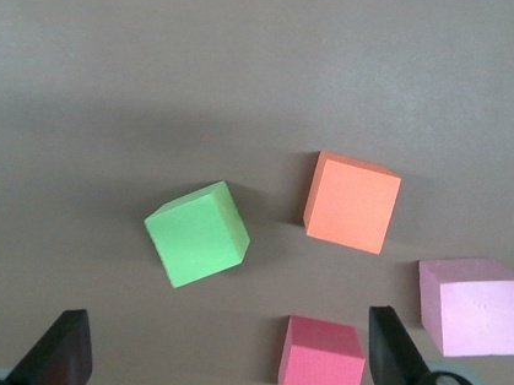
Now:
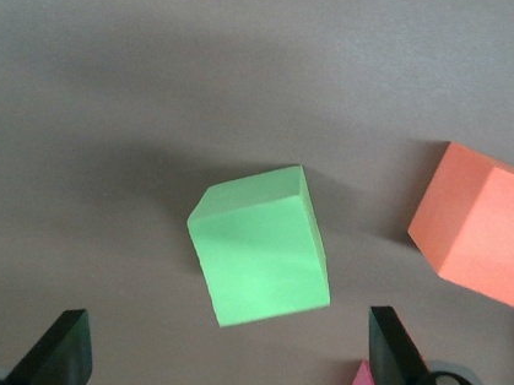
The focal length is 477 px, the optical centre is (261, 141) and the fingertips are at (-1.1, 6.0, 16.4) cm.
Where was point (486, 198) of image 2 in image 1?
[327, 180]
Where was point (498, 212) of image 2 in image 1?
[337, 189]
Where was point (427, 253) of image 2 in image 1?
[306, 225]
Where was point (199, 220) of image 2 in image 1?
[151, 218]
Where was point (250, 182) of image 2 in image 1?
[189, 195]
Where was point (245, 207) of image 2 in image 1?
[178, 206]
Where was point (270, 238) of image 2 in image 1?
[197, 225]
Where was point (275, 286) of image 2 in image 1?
[205, 256]
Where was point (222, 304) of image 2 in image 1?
[174, 273]
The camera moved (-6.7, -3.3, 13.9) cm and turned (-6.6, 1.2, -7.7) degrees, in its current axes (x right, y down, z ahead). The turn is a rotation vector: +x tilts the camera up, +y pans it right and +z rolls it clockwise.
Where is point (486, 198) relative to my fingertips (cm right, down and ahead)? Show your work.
In image 1: (327, 180)
Lens distortion: small
Corrected for the turn = (327, 180) rotated by (6.6, -1.2, 7.7) degrees = (315, 133)
Disparity in x = 315 − 486 = -171 px
Pixels from centre = 315 − 261 = 54 px
Depth = (focal length × move right − pixels from centre × move ahead) / disparity = (477 × (-6.7) − 54 × 13.9) / (-171) = (-3195.9 − 750.6) / (-171) = -3946.5 / (-171) = 23.1 cm
Right of the camera = (x − centre x) × depth / focal length = (486 − 261) × 23.1 / 477 = 10.9 cm
Down from the camera = (y − centre y) × depth / focal length = (198 − 141) × 23.1 / 477 = 2.8 cm
Offset = (right, down, depth) − fingertips = (10.9, 2.8, 23.1) − (-1.1, 6.0, 16.4) = (12.0, -3.2, 6.7) cm
Would the fingertips close on that exact spot? no
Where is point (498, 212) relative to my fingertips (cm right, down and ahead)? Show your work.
In image 1: (337, 189)
Lens distortion: small
Corrected for the turn = (337, 189) rotated by (6.6, -1.2, 7.7) degrees = (323, 143)
Disparity in x = 323 − 498 = -175 px
Pixels from centre = 323 − 261 = 62 px
Depth = (focal length × move right − pixels from centre × move ahead) / disparity = (477 × (-6.7) − 62 × 13.9) / (-175) = (-3195.9 − 861.8) / (-175) = -4057.7 / (-175) = 23.2 cm
Right of the camera = (x − centre x) × depth / focal length = (498 − 261) × 23.2 / 477 = 11.5 cm
Down from the camera = (y − centre y) × depth / focal length = (212 − 141) × 23.2 / 477 = 3.5 cm
Offset = (right, down, depth) − fingertips = (11.5, 3.5, 23.2) − (-1.1, 6.0, 16.4) = (12.6, -2.5, 6.8) cm
Would the fingertips close on that exact spot? no
